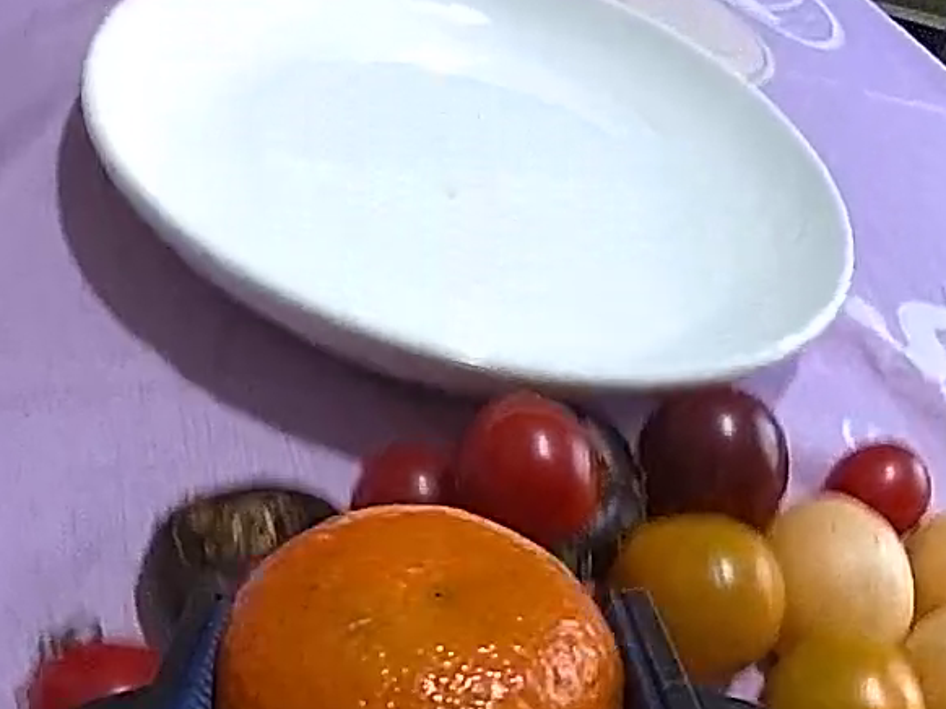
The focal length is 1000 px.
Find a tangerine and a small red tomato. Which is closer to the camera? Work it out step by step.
Tangerine: at (415, 703), depth ≈ 8.5 cm
Small red tomato: at (522, 461), depth ≈ 19.0 cm
Compare the depths: 8.5 < 19.0
Closer: tangerine
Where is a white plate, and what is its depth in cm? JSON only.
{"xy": [468, 174], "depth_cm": 32.6}
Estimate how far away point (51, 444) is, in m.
0.218
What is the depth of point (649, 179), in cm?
35.5
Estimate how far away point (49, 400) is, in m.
0.227
